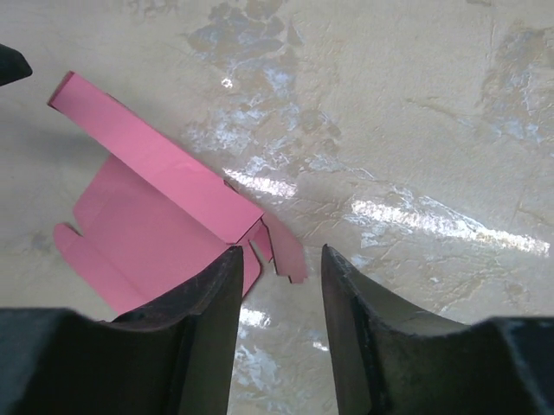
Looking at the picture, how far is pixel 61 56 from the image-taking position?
1.024 ft

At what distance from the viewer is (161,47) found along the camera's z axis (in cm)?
28.5

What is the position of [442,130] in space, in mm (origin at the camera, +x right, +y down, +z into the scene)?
(102, -53, 217)

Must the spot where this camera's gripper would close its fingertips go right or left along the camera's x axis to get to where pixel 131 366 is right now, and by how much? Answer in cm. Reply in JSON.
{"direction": "left", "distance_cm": 2.1}

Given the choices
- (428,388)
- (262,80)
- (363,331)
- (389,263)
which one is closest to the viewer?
(428,388)

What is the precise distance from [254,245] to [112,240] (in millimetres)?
118

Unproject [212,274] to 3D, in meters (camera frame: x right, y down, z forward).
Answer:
(-0.022, 0.019, 0.107)

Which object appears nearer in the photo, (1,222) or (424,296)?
(424,296)

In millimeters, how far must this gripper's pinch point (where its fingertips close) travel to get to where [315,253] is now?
80

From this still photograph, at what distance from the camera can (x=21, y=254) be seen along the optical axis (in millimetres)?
287

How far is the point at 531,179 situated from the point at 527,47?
0.282 ft

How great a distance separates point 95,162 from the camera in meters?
0.283

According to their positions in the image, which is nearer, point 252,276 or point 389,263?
point 389,263

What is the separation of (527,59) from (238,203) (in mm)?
202

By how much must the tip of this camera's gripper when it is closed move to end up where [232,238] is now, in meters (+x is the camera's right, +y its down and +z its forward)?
(-0.025, -0.005, 0.025)

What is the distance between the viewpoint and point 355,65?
0.239 metres

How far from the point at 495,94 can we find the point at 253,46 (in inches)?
6.85

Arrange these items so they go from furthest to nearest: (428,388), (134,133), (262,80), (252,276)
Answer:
(262,80) > (252,276) > (134,133) > (428,388)

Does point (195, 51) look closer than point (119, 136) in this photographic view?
No

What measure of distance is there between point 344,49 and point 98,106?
16.7cm

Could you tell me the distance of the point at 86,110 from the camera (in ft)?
0.631

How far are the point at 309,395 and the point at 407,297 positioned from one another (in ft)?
0.284

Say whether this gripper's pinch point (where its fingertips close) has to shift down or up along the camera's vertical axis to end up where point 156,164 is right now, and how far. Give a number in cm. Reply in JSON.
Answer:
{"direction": "up", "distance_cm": 4.4}

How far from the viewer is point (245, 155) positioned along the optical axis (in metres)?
0.249

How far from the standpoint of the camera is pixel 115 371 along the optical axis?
4.5 cm

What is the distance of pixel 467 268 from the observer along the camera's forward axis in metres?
0.201

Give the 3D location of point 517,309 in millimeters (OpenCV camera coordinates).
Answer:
(133, 55, 192)
